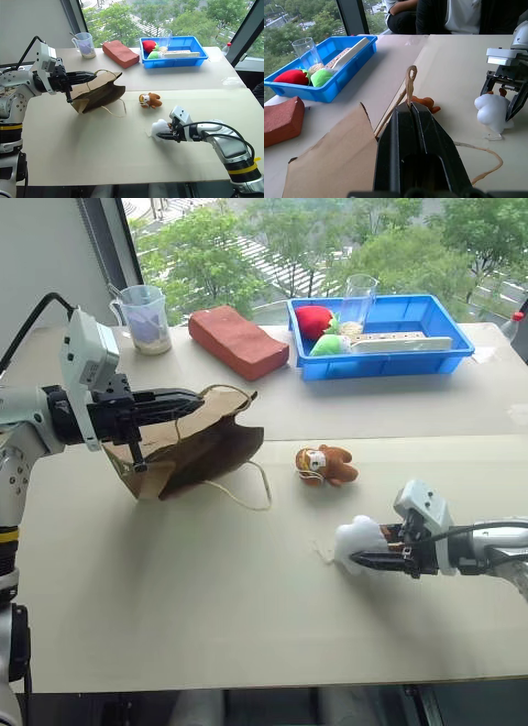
- In three-dimensional space, how far apart are pixel (x=423, y=124) and pixel (x=494, y=133) (inches)? Round it. Answer in a sentence.
- Between pixel (x=423, y=124) and pixel (x=494, y=133), the distance is 11 in.
- What's the distance from my viewpoint to pixel (x=402, y=16) (inches)? Round it. Answer in a sentence.
- In this image, the depth of pixel (x=402, y=16) is roughly 41 in.
- Measure how far pixel (x=440, y=140) and pixel (x=359, y=12) are from each other. (in inches) Round it. Answer in a sentence.
- Between pixel (x=440, y=140) and pixel (x=359, y=12), the distance is 48 in.
